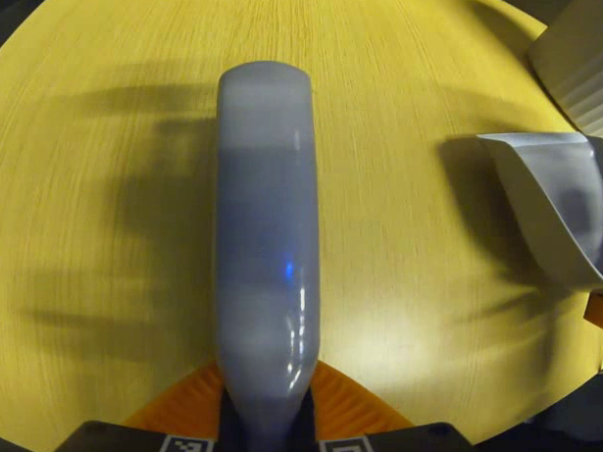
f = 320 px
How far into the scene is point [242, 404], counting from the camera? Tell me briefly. I'd say 8.8cm.
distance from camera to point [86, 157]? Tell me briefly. Roughly 15.6cm from the viewpoint.
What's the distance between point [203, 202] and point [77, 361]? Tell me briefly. That's roughly 13.1cm.
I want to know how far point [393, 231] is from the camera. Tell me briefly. Depth: 18.6cm.
